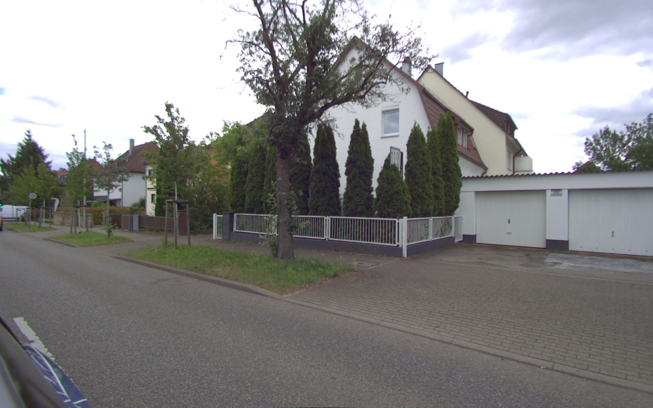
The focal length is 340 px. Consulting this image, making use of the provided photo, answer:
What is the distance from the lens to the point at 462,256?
10.2m

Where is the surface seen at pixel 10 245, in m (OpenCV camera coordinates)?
(-14.69, 1.97, 16.03)

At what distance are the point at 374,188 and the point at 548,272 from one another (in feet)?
17.1

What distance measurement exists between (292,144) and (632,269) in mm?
9103

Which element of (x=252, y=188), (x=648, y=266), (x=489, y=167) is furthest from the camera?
(x=489, y=167)

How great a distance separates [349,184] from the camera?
10.8 m

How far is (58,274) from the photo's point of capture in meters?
8.29

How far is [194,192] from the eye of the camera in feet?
62.4

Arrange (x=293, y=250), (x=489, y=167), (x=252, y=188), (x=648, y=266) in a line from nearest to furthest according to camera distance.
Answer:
(x=293, y=250)
(x=648, y=266)
(x=252, y=188)
(x=489, y=167)

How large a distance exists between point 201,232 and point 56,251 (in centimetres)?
656

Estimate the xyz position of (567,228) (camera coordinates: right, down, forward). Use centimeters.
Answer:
(849, 88, 1173)

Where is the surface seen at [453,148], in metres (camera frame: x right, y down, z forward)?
(4.82, -1.92, 12.35)

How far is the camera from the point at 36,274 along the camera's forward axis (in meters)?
8.26

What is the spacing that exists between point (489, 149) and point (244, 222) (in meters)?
17.7

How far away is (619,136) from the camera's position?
1562 inches

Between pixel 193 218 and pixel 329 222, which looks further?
pixel 193 218

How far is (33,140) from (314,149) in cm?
7427

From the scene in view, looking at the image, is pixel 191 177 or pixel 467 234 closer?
pixel 191 177

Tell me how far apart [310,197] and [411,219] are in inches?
147

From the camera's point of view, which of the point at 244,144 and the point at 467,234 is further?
the point at 244,144

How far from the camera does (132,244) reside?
600 inches

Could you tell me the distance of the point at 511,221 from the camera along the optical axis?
13076 mm

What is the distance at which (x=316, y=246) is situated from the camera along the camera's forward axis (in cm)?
1134
